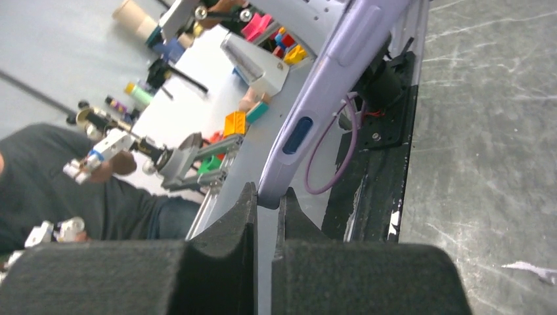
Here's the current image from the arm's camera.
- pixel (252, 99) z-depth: 90.0cm.
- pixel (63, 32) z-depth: 232.0cm.
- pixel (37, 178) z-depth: 89.3cm.
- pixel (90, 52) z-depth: 241.0cm.
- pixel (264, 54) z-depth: 82.4cm.
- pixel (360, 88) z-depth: 43.4cm.
